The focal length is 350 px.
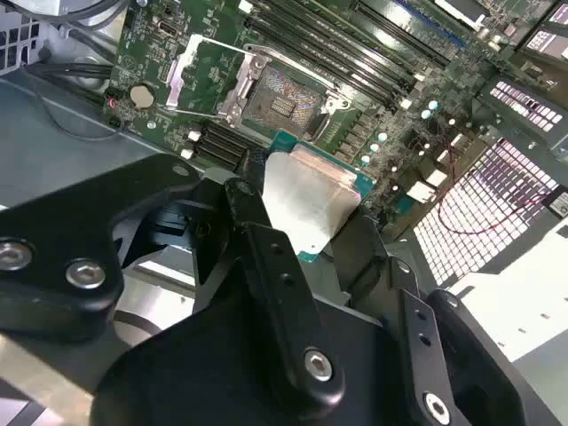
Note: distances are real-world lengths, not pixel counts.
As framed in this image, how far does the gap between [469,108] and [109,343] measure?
336 millimetres

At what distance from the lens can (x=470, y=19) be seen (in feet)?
0.686

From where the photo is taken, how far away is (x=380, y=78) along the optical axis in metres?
0.295

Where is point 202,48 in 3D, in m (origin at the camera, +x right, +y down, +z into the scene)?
(-0.065, -0.133, 0.286)

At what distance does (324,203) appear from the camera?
142 mm

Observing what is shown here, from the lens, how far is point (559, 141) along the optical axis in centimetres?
21.7

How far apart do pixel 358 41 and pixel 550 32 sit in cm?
14.2

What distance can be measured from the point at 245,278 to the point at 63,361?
0.038m

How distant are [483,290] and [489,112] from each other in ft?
0.504

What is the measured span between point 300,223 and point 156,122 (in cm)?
23.4

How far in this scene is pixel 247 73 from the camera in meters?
0.292

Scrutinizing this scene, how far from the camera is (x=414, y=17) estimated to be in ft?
0.879

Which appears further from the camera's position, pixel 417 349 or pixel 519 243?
pixel 519 243

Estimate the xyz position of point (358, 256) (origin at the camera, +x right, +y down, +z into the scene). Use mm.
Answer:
(29, 17, 133)

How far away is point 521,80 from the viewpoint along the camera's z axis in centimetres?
24.8

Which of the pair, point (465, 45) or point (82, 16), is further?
point (465, 45)

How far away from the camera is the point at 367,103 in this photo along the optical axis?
30.9 centimetres

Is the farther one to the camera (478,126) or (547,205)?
(478,126)

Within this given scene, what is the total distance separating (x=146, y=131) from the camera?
330 millimetres

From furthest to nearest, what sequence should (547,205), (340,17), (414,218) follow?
(414,218)
(340,17)
(547,205)

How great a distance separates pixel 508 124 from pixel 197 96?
26.0 cm

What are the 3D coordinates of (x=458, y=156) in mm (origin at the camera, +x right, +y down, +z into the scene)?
(160, -50, 318)

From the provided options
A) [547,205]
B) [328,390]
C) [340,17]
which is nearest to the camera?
[328,390]
